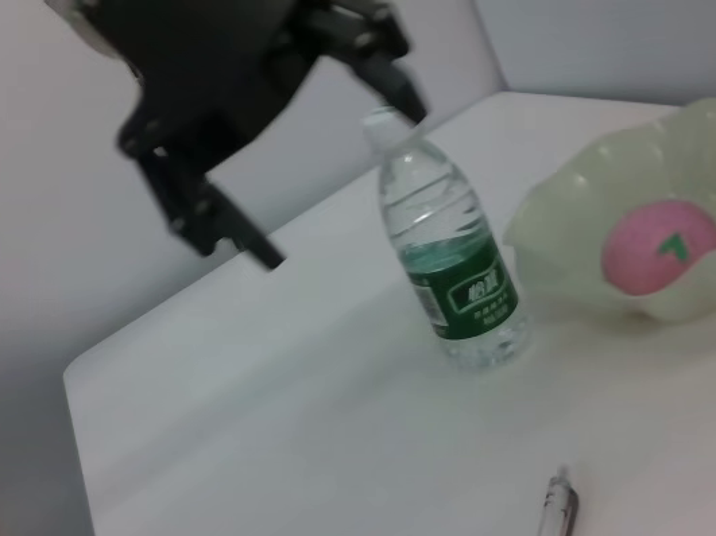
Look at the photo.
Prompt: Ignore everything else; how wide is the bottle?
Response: 2.2 in

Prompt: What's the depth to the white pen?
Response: 15.8 in

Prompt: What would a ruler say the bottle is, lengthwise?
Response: 7.0 in

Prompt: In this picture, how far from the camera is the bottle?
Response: 19.1 in

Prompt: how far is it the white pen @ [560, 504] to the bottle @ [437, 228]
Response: 6.9 in

